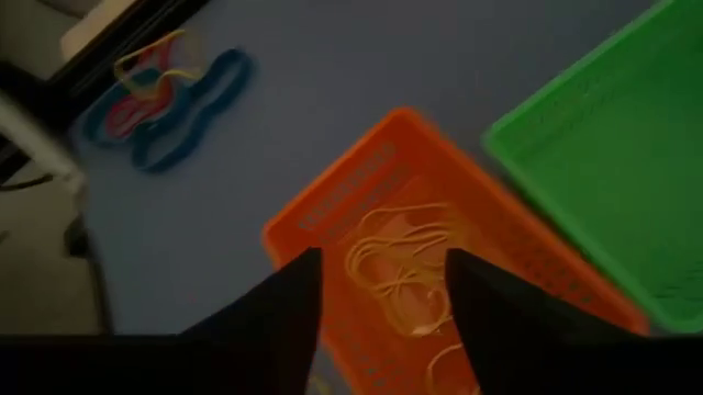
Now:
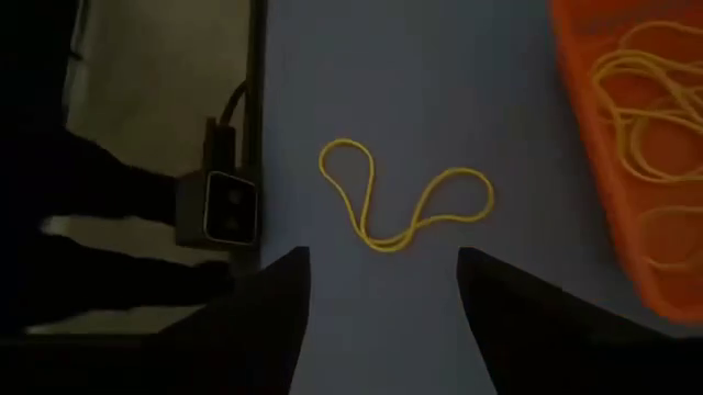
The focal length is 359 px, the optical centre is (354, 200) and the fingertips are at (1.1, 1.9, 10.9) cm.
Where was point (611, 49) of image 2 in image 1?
[351, 244]
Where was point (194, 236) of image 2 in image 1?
out of view
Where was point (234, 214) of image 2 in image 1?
out of view
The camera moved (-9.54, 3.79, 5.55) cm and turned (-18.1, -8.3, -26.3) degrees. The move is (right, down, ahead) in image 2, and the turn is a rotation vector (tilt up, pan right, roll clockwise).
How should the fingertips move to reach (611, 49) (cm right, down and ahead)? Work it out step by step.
Match in image 1: (351, 244)
Lens distortion: small
With the camera's turn undone = (351, 244) rotated by (18.1, 8.3, 26.3) degrees = (409, 139)
Parallax in x = 409 - 611 = -202 px
Pixels from centre = 409 - 354 = 55 px
Depth = (focal length * move right - pixels from centre * move ahead) / parallax = (359 * (-9.54) - 55 * 5.55) / (-202) = (-3424.86 - 305.25) / (-202) = -3730.11 / (-202) = 18.5 cm
Right of the camera = (x - centre x) * depth / focal length = (611 - 354) * 18.5 / 359 = 13.2 cm
Down from the camera = (y - centre y) * depth / focal length = (49 - 200) * 18.5 / 359 = -7.8 cm
Offset = (right, down, depth) - fingertips = (13.2, -7.8, 18.5) - (1.1, 1.9, 10.9) = (12.1, -9.7, 7.6) cm
Between the fingers? no
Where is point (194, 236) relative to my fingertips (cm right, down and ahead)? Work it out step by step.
Match in image 1: out of view, so can't triangulate
Depth by eye ~ 20.1 cm
Right of the camera = (x - centre x) * depth / focal length = (194 - 354) * 20.1 / 359 = -9.0 cm
Down from the camera = (y - centre y) * depth / focal length = (236 - 200) * 20.1 / 359 = 2.0 cm
Offset = (right, down, depth) - fingertips = (-9.0, 2.0, 20.1) - (1.1, 1.9, 10.9) = (-10.1, 0.1, 9.2) cm
Between the fingers? no
